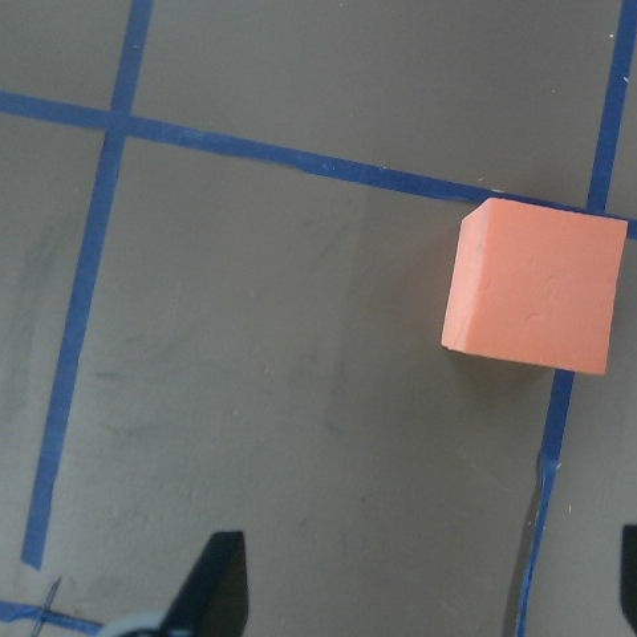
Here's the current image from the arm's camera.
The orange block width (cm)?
7.1 centimetres.
